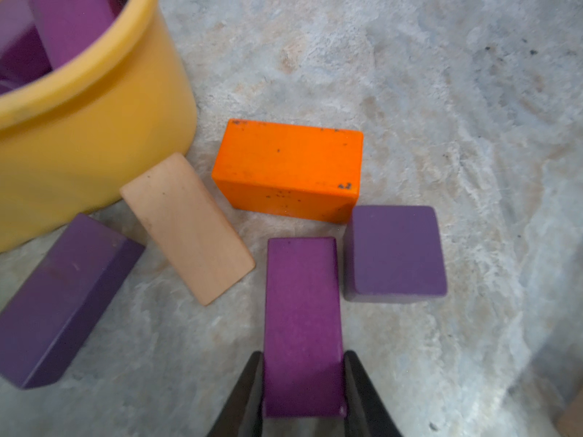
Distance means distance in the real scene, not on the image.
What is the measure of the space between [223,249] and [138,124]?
0.183 feet

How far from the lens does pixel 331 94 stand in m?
0.146

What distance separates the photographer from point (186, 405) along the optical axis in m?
0.098

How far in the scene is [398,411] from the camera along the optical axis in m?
0.090

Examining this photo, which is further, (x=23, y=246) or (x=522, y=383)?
(x=23, y=246)

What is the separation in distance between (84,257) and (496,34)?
0.840ft

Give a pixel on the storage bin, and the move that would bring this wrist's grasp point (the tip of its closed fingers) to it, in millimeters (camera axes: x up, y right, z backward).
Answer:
[72,144], offset (75, -79, 8)

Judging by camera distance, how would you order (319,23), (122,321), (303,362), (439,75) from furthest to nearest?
(319,23) → (439,75) → (122,321) → (303,362)

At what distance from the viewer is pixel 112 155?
9.8cm

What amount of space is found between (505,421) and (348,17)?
22.0 centimetres

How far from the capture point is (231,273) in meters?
0.109

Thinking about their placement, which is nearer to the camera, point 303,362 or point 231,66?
point 303,362

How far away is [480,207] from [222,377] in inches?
5.40

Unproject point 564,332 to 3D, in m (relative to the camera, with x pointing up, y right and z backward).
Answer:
(-0.043, 0.111, -0.093)

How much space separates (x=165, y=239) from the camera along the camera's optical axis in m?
0.107

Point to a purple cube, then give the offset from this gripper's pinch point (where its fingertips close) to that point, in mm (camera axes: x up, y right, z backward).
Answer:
[395,254], offset (40, 31, 11)

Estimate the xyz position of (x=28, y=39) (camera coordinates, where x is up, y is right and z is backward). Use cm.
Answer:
(7.4, -11.5, -11.5)

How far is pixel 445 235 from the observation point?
111mm

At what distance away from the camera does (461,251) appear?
0.108 meters
